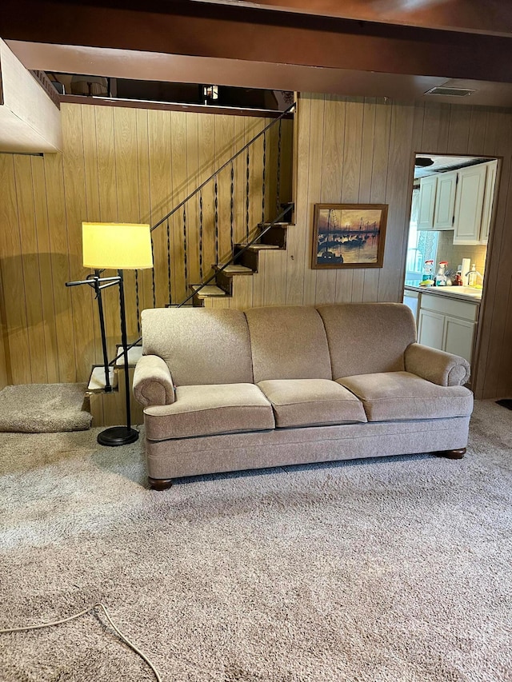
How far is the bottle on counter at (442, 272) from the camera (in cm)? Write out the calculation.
Edge pixels: (441, 261), (440, 286)
Physical size ≈ 30.2 cm
Apparent size = √((441 − 440)² + (286 − 261)²) = 25 px
Focal length ≈ 480 px
Depth = focal length × physical size ÷ apparent size = 480 × 30.2 ÷ 25 = 579.8 cm
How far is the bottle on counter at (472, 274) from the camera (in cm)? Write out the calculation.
Edge pixels: (474, 264), (471, 286)
Physical size ≈ 25.8 cm
Apparent size = √((474 − 471)² + (286 − 264)²) = 22 px
Depth = focal length × physical size ÷ apparent size = 480 × 25.8 ÷ 22 = 562.9 cm
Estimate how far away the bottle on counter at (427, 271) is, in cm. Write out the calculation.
Edge pixels: (428, 259), (427, 280)
Physical size ≈ 27.7 cm
Apparent size = √((428 − 427)² + (280 − 259)²) = 21 px
Depth = focal length × physical size ÷ apparent size = 480 × 27.7 ÷ 21 = 633.1 cm
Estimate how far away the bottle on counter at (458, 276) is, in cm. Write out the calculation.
Edge pixels: (458, 264), (458, 285)
Physical size ≈ 24.1 cm
Apparent size = 285 − 264 = 21 px
Depth = focal length × physical size ÷ apparent size = 480 × 24.1 ÷ 21 = 550.9 cm
